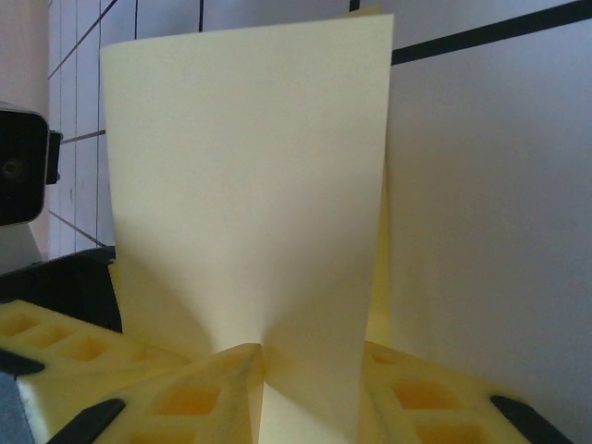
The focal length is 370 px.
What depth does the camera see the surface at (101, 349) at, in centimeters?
10.5 centimeters

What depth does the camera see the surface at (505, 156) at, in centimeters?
7.7 centimeters

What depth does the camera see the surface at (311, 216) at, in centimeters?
10.2 centimeters

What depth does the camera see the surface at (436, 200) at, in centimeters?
8.9 centimeters

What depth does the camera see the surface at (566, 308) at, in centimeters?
6.9 centimeters

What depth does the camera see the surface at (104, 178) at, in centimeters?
31.5 centimeters

